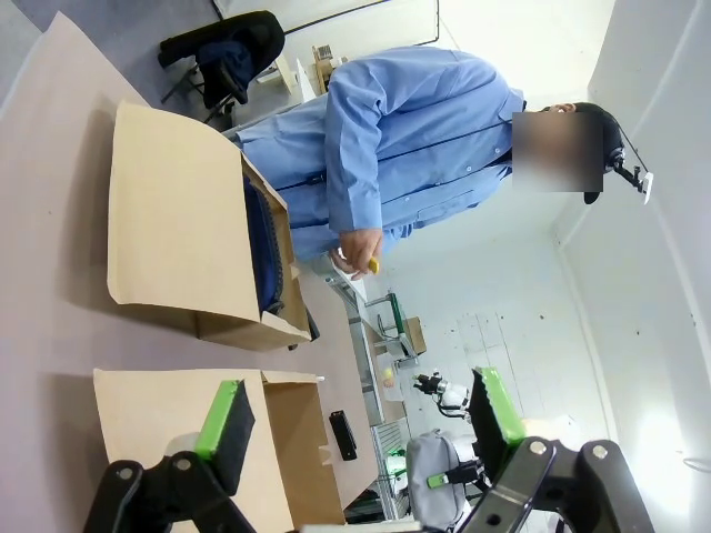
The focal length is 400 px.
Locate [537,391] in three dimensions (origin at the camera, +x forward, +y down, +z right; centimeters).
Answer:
(363.8, 119.0, 181.6)

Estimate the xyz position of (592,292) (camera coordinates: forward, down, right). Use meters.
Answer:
(3.697, 0.210, 2.467)

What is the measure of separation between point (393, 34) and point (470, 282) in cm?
261.8

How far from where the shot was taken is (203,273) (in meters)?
0.374

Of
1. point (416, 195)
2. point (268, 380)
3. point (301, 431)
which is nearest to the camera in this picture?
point (268, 380)

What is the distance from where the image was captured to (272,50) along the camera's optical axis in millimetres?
1946

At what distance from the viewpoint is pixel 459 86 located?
0.743m

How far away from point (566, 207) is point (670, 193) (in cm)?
168.7

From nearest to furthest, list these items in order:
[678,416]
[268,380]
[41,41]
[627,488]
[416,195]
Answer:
[627,488] < [41,41] < [268,380] < [416,195] < [678,416]

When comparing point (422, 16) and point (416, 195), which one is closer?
point (416, 195)

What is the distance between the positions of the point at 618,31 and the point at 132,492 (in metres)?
3.604

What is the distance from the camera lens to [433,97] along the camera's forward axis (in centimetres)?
74.9

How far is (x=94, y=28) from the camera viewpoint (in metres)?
1.189

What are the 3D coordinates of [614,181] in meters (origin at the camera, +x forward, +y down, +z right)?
(2.974, -0.798, 2.279)

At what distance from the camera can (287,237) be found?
2.144 feet

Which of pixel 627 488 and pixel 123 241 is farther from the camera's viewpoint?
pixel 123 241

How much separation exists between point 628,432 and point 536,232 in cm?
244.3

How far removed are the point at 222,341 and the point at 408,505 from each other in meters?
2.130

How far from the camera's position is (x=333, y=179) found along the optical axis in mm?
729

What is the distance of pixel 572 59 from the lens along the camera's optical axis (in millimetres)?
2682

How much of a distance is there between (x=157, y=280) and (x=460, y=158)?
703mm

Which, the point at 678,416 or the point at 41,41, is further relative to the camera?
the point at 678,416

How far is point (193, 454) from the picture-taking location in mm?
93
